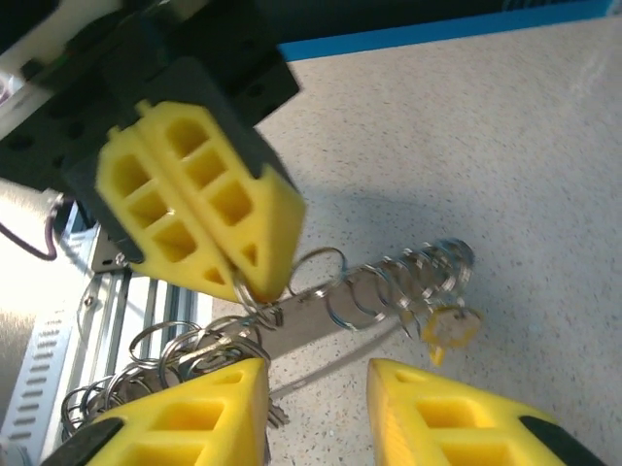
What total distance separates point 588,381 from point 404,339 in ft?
0.475

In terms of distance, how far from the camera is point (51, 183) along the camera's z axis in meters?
0.132

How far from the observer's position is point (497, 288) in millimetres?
348

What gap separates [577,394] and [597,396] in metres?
0.014

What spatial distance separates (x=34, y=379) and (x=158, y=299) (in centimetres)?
12.2

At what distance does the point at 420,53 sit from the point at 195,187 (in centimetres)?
56.4

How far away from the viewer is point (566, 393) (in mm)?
295

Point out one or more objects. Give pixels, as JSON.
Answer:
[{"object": "keys", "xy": [449, 327]}]

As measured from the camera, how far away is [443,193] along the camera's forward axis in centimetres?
41.5

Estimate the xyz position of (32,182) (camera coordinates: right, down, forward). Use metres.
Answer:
(-0.096, -0.019, 0.129)

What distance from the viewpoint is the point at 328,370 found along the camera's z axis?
320 millimetres

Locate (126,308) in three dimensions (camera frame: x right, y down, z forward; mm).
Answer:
(-180, 69, 367)

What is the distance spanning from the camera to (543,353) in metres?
0.313

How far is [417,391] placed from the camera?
7.2 centimetres

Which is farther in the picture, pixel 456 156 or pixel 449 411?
pixel 456 156

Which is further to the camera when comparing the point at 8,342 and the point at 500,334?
the point at 8,342

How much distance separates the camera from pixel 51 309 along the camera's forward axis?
14.67 inches

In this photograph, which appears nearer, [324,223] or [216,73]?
[216,73]
